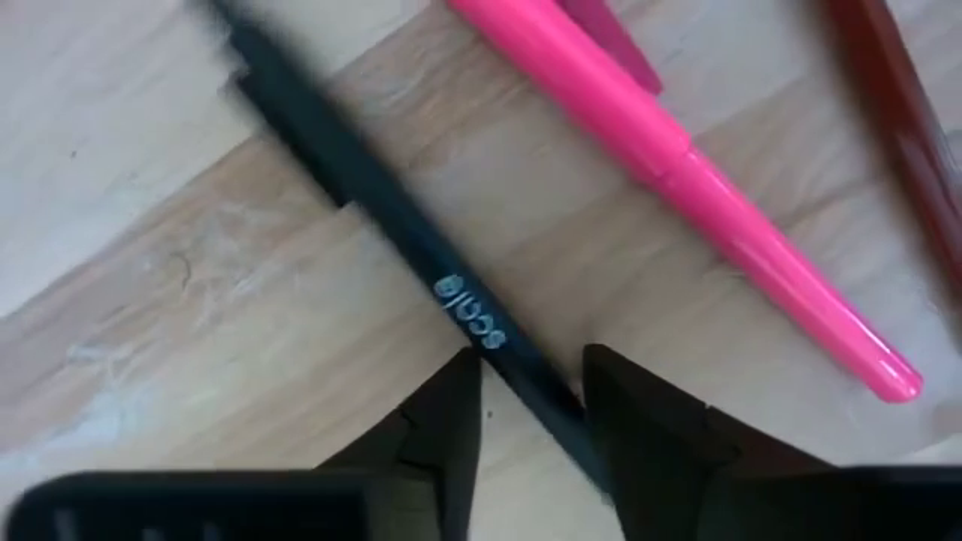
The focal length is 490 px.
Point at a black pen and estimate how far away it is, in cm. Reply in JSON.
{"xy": [308, 122], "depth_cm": 7.4}
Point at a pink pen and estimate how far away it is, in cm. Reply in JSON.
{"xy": [529, 27], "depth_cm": 6.9}
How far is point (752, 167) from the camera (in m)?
0.072
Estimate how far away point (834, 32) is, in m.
0.068
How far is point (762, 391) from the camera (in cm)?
8.4
